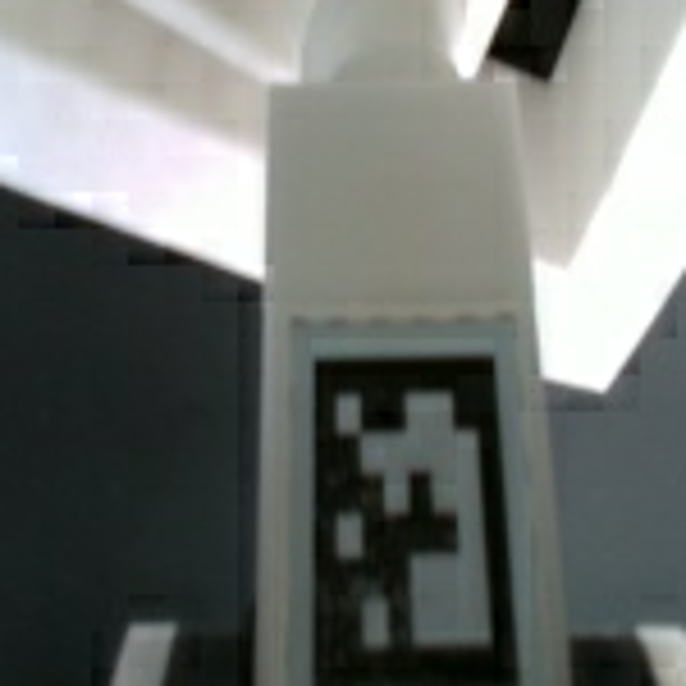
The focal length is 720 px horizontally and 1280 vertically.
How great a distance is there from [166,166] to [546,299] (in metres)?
0.074

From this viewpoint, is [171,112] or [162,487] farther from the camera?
[162,487]

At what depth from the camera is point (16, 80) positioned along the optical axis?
122mm

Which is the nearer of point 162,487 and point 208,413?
point 208,413

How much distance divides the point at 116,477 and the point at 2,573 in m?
0.069

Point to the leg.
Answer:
(409, 294)

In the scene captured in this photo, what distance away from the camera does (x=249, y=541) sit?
0.839 ft

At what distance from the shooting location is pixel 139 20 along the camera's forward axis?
0.124 meters

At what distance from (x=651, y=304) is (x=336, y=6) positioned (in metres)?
0.082

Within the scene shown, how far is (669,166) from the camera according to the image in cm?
12.4

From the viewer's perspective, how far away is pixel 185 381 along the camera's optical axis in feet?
0.701

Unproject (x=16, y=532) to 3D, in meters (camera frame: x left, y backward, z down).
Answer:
(0.116, -0.261, 0.038)

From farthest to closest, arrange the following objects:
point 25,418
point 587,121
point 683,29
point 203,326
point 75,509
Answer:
point 75,509
point 25,418
point 203,326
point 587,121
point 683,29

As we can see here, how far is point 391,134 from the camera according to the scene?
0.079m

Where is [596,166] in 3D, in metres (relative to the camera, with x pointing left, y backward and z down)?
(-0.047, -0.133, -0.018)

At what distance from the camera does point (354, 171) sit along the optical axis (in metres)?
0.078

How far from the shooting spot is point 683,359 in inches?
7.74
